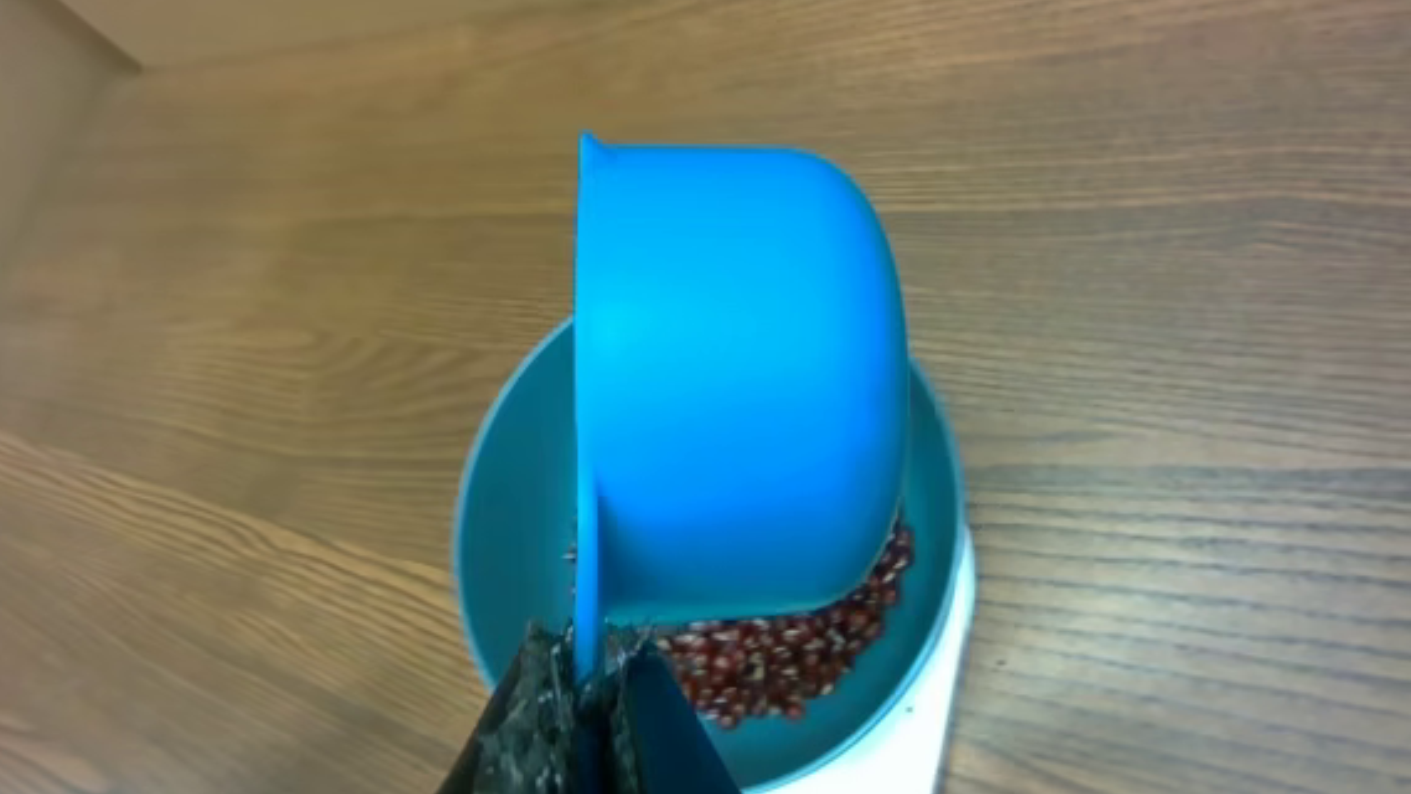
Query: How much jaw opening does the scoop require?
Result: Around 4.7 cm
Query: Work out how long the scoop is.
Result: Around 7.1 cm
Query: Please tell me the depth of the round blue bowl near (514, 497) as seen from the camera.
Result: Around 30.4 cm
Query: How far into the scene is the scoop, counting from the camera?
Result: Around 10.5 cm
